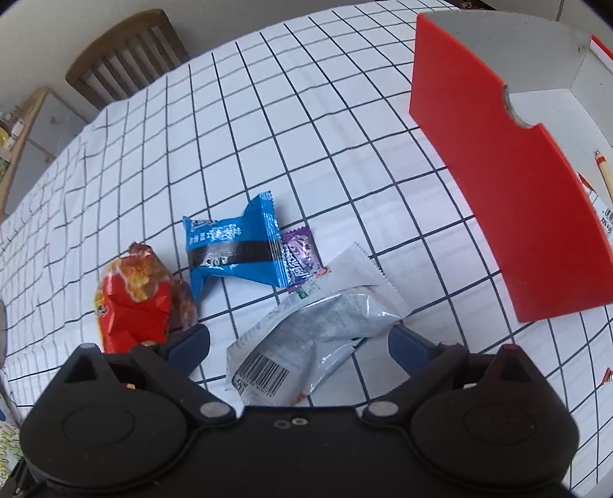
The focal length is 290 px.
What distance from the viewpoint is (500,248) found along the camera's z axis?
0.530ft

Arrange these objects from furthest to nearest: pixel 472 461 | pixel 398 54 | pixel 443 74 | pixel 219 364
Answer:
pixel 398 54 > pixel 219 364 > pixel 443 74 > pixel 472 461

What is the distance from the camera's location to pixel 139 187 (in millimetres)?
264

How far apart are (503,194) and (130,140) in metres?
0.393

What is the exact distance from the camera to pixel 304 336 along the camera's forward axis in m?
0.171

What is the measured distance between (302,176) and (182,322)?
0.475 ft

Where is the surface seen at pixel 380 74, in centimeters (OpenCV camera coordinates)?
(8.1, -19.2, 23.9)

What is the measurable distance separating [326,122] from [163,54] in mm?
841

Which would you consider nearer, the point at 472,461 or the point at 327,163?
the point at 472,461

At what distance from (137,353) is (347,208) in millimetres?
170

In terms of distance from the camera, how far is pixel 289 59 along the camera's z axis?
0.894ft

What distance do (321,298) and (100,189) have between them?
0.310 meters

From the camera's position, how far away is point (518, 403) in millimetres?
48

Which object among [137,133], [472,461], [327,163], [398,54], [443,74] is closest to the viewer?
[472,461]

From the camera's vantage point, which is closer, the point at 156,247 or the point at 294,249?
the point at 294,249

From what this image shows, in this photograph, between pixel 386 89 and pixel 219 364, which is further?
pixel 386 89

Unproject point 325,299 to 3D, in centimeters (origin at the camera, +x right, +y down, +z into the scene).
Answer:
(1.4, 2.1, 15.7)

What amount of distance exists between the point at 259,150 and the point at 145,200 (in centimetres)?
12.9

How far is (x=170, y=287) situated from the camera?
184 mm

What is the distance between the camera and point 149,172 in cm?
26.6

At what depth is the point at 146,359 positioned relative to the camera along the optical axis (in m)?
0.075

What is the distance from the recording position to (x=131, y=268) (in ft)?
0.522

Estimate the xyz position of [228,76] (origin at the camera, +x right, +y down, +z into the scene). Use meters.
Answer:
(-0.087, -0.222, 0.284)
